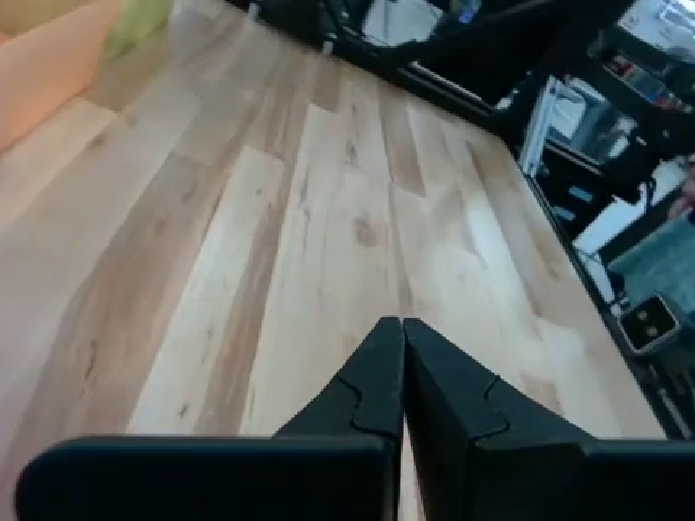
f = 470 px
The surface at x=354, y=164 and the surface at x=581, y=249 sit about 26.5 cm from each other.
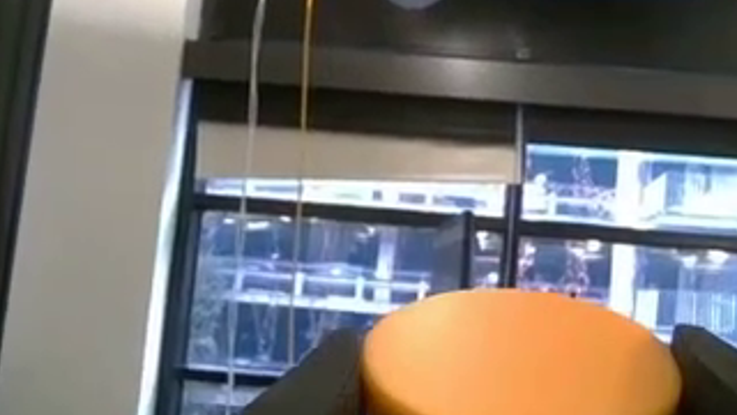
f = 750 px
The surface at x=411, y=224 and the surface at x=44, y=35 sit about 323.1 cm from each other.
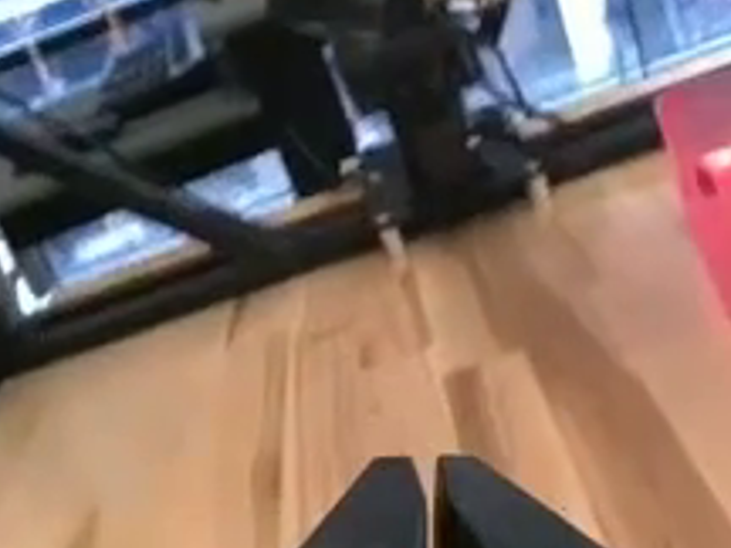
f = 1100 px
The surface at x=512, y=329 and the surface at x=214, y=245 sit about 27.0 cm from each other.
